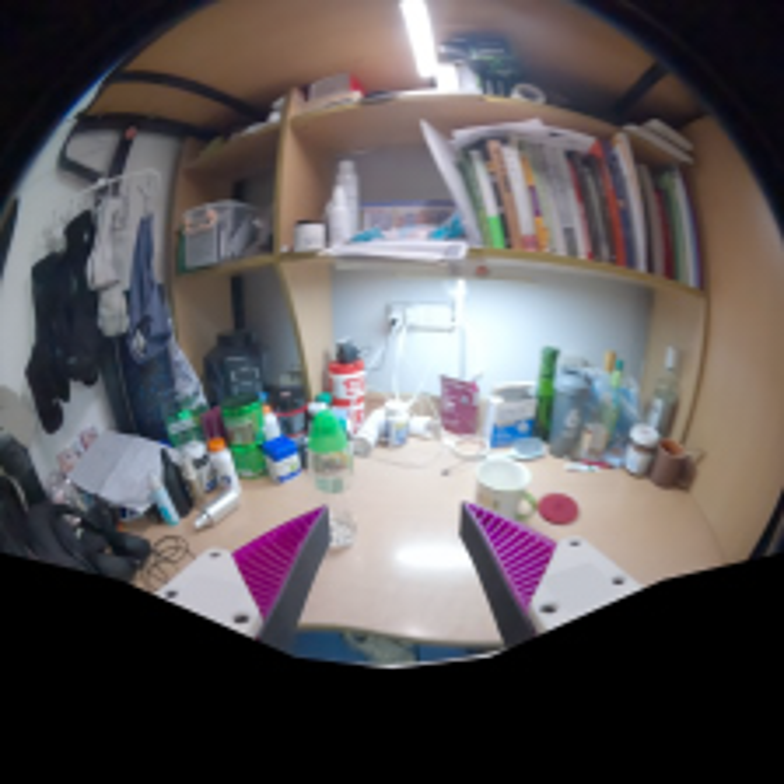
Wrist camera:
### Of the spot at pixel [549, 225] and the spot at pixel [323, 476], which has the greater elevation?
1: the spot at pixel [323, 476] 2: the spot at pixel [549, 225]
2

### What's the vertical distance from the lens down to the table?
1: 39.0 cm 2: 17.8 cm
1

